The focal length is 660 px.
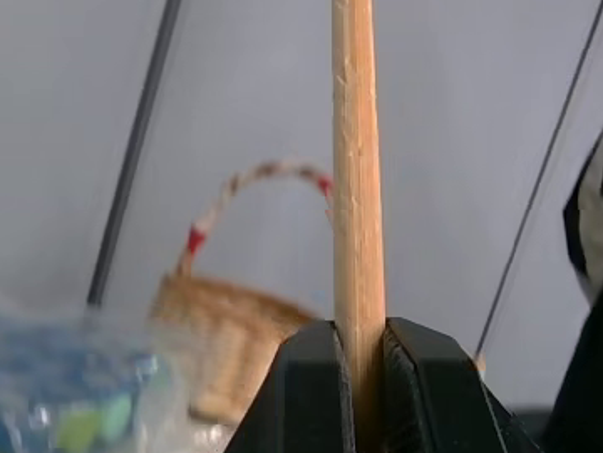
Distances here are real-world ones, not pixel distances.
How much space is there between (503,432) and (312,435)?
0.066 feet

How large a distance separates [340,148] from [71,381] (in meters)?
0.378

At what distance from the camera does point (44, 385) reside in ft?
1.364

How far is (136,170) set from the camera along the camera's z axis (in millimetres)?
949

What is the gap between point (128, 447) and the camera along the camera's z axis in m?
0.420

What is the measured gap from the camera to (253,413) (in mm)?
70

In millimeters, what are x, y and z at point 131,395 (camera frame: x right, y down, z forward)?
(-120, 119, 458)

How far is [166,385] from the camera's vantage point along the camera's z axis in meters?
0.512

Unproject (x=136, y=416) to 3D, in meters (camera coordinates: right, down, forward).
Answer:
(-0.114, 0.131, 0.445)

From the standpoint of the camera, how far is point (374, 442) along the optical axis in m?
0.086

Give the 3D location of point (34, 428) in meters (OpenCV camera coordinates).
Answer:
(-0.163, 0.123, 0.392)

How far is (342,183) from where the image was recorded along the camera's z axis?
0.331ft

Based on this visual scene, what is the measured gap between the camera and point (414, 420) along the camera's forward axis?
6.9cm

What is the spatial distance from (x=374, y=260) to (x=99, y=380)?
1.290 ft

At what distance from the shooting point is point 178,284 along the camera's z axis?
637 millimetres

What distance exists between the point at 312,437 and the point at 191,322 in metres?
0.546
